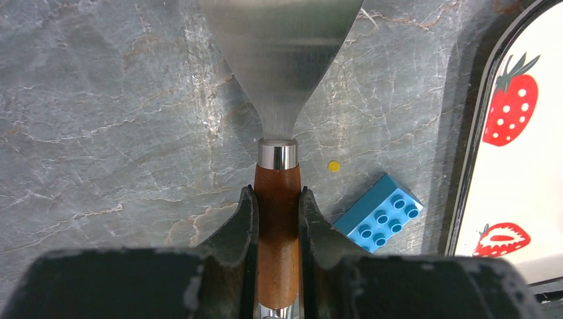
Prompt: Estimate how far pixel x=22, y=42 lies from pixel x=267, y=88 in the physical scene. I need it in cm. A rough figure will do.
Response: 13

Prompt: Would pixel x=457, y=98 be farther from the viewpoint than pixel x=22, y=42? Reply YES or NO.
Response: YES

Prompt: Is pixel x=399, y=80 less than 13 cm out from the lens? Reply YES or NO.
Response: NO

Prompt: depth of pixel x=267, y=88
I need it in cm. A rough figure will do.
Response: 11

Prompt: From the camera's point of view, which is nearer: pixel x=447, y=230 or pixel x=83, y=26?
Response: pixel x=83, y=26

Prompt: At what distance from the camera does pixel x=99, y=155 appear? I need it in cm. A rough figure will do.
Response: 17

